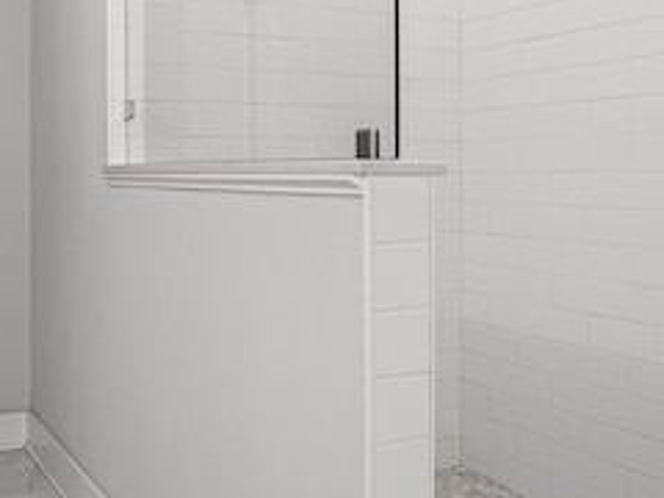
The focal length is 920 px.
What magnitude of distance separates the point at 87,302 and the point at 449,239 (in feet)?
4.12

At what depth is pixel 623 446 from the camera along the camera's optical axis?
105 inches

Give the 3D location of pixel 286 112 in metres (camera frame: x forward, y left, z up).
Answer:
(1.54, 0.08, 0.23)

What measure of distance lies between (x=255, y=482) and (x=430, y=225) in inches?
24.3

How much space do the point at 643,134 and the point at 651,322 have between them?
50 cm

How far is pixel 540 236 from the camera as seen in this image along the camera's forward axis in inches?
114

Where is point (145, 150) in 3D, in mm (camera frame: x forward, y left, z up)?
(2170, 453, 238)

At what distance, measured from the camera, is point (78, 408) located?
8.99 feet

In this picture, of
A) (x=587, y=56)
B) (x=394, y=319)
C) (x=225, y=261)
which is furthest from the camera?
(x=587, y=56)

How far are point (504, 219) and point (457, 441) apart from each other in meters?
0.77

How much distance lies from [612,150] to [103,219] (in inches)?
55.9

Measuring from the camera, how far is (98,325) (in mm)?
2526

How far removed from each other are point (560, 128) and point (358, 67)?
60.4 inches

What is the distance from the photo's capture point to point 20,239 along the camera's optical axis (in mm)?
3331

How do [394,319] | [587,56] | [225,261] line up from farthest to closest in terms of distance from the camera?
[587,56] → [225,261] → [394,319]

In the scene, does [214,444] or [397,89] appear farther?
[214,444]

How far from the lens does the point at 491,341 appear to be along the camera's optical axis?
3099mm

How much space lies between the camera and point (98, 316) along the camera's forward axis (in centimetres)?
252

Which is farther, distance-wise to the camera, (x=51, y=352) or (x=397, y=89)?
(x=51, y=352)

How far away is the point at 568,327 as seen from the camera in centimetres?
282

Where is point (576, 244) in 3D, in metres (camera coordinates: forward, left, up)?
(2.78, -0.70, 0.02)

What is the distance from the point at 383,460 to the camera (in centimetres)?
134

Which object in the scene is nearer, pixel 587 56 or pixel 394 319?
pixel 394 319
